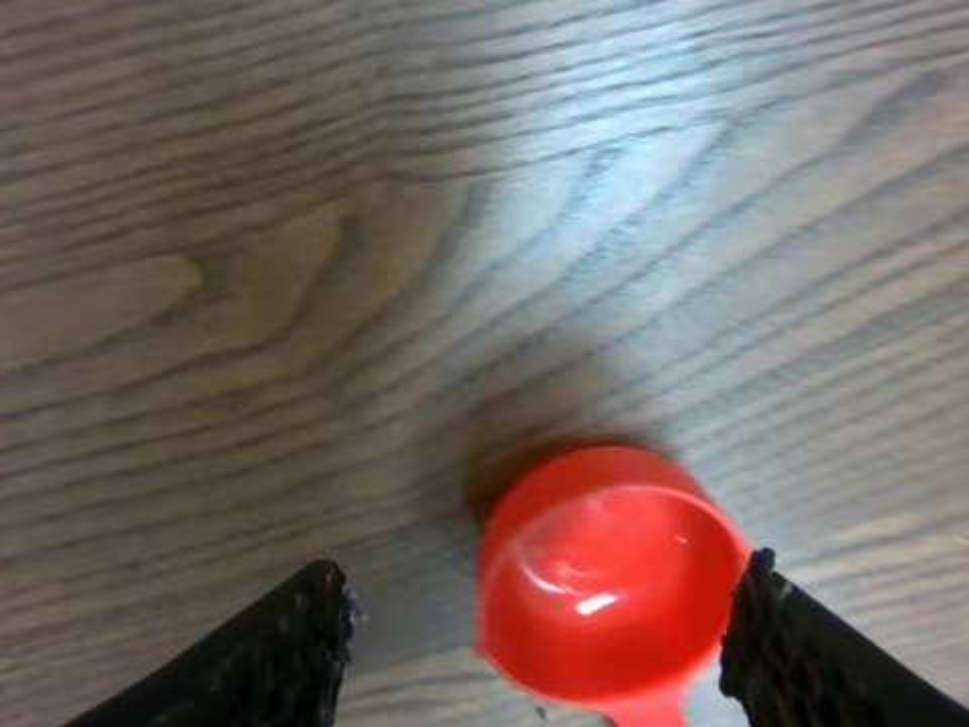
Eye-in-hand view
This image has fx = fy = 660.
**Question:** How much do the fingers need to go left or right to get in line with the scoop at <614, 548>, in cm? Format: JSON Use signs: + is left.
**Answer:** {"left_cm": -1.7}

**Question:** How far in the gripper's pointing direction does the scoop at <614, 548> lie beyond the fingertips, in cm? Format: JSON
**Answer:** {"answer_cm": 6.3}

